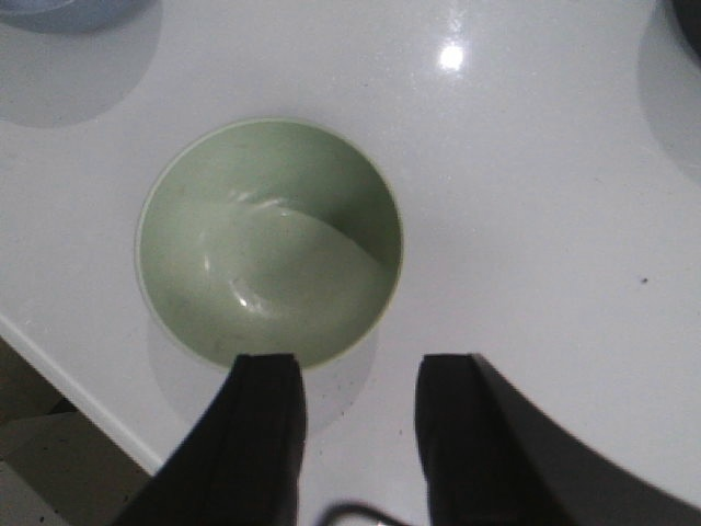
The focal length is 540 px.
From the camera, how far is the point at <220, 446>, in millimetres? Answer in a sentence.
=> The point at <220, 446> sits about 83 mm away.
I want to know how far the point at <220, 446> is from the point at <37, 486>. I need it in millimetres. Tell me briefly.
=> About 742 mm.
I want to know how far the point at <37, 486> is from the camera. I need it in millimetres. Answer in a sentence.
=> The point at <37, 486> sits about 674 mm away.
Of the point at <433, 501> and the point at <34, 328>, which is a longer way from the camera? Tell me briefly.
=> Probably the point at <34, 328>.
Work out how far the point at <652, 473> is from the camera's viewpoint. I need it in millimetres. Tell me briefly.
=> Around 300 mm.
